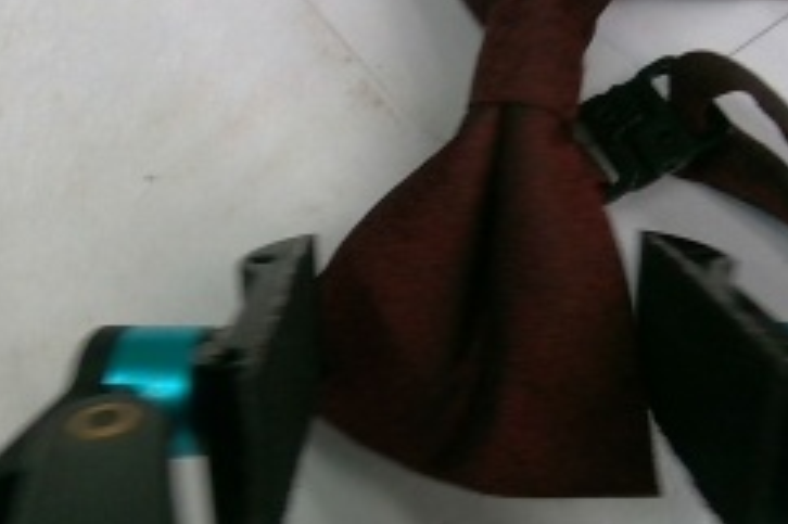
Width-wise, the knot at (535,37) comes in at 0.5 inches.
